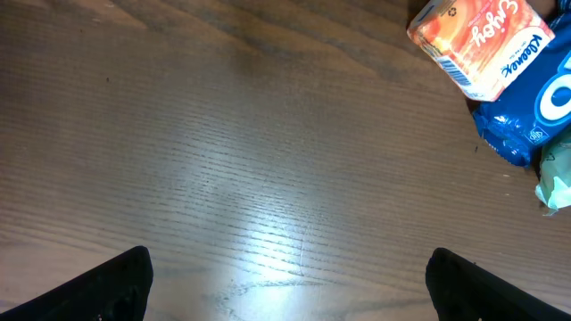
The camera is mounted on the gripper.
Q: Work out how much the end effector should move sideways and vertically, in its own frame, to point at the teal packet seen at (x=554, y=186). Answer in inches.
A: To center the teal packet seen at (x=554, y=186) on the tool axis, the gripper moves 7.6 in right and 1.4 in down.
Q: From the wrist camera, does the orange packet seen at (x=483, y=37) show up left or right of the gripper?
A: The lateral correction needed for the orange packet seen at (x=483, y=37) is to the right.
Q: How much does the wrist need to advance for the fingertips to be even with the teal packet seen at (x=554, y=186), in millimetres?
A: Projected onto the approach axis, the distance from the fingertips to the teal packet seen at (x=554, y=186) comes to 108 mm.
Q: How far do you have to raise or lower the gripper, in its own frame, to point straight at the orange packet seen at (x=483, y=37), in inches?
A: The gripper's vertical error to the orange packet seen at (x=483, y=37), expressed in its own frame, is 2.5 in up.
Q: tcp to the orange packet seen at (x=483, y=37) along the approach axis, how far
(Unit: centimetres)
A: Projected onto the approach axis, the distance from the fingertips to the orange packet seen at (x=483, y=37) comes to 12.2 cm.
